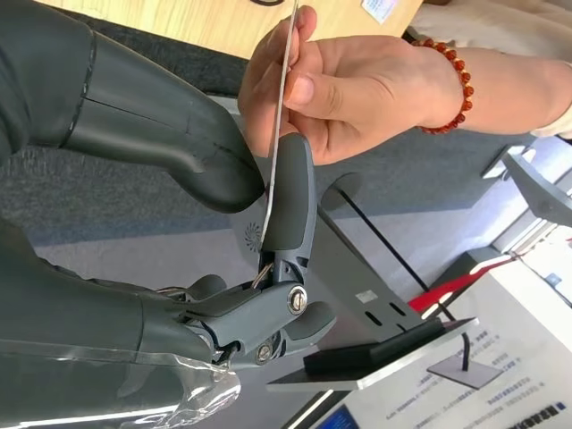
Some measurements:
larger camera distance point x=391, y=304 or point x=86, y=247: point x=86, y=247
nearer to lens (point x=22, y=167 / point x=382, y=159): point x=22, y=167
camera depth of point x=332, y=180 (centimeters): 227
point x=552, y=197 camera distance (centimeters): 302
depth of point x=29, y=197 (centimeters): 125
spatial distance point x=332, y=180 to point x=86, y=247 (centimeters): 136
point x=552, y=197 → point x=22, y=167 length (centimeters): 339
